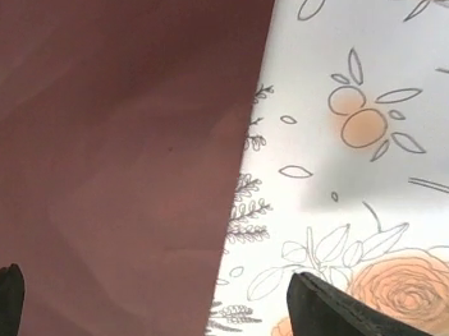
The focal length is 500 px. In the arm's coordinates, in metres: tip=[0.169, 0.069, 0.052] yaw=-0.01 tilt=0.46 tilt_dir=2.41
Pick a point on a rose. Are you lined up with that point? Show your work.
Rose: at (411, 288)
Where the gripper would land: (194, 212)
Offset right in the picture: about 0.076 m
Offset up in the picture: about -0.015 m
Picture right, in the arm's axes = (cos(yaw), sin(yaw)) = (cos(-0.01), sin(-0.01)) = (1.000, -0.010)
Picture up, in the arm's axes = (-sin(yaw), cos(yaw)) = (0.010, 1.000)
Move = offset right * picture right + offset up * picture up = 0.076 * (1.000, -0.010) + (-0.015) * (0.010, 1.000) = (0.076, -0.016) m
Target = tip + move = (0.169, 0.069) + (0.076, -0.016) = (0.245, 0.053) m
Distance to move = sqrt(0.076^2 + (-0.016)^2) = 0.078 m
Lined up (within 0.02 m)? 0.078 >= 0.02, so no
